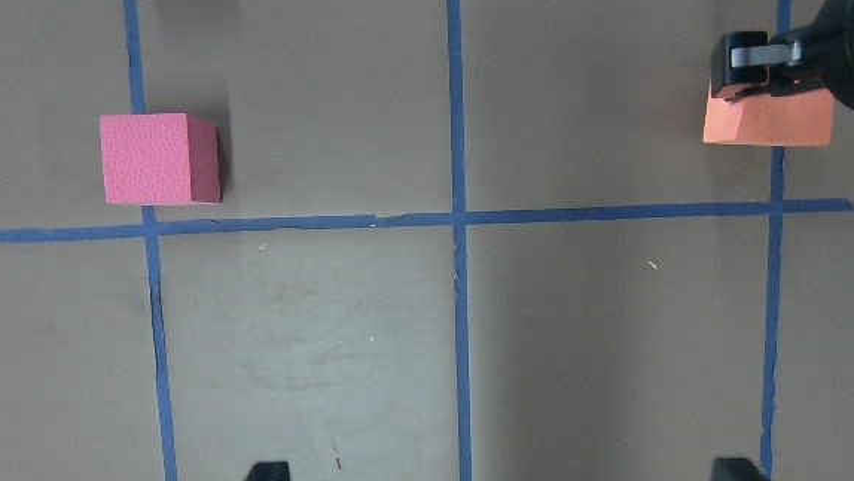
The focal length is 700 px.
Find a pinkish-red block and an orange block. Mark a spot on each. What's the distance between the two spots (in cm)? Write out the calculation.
Pinkish-red block: at (161, 157), depth ≈ 46.9 cm
Orange block: at (799, 119), depth ≈ 44.8 cm
Gap across the image ≈ 42.1 cm
Depth gap = 46.9 − 44.8 = 2.1 cm
Straight-line distance = √(gap across the image² + depth gap²) = √(42.1² + 2.1²) = 42.2 cm
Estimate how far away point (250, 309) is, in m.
0.54
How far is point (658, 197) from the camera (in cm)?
52.5
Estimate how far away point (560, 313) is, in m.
0.54
